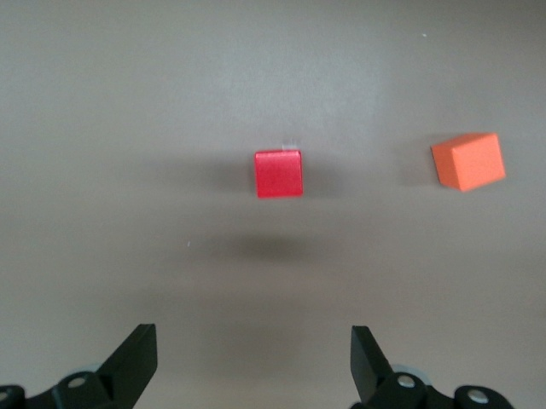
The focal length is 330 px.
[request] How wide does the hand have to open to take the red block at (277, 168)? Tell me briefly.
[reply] roughly 50 mm
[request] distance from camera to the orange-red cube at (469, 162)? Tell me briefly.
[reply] Estimated at 354 mm.
